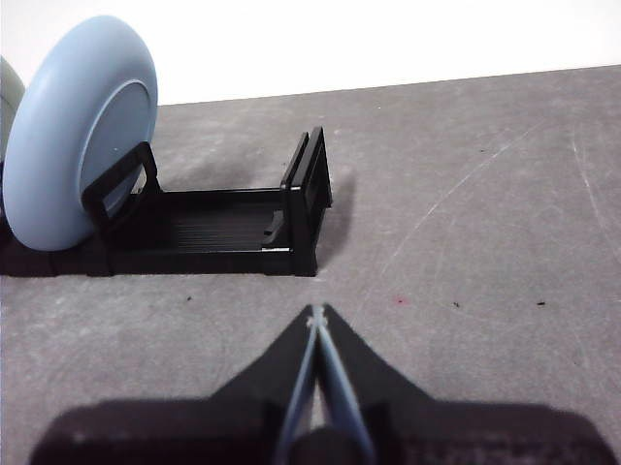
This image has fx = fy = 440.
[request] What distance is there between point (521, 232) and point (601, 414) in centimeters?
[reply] approximately 16.3 centimeters
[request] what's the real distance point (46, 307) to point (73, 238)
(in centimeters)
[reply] approximately 5.8 centimeters
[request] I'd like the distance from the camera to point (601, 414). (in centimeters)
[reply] approximately 22.1 centimeters
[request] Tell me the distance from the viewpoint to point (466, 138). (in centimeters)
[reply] approximately 52.2 centimeters
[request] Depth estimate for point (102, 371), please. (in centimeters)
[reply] approximately 28.5 centimeters
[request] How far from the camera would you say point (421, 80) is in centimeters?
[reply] approximately 74.2 centimeters
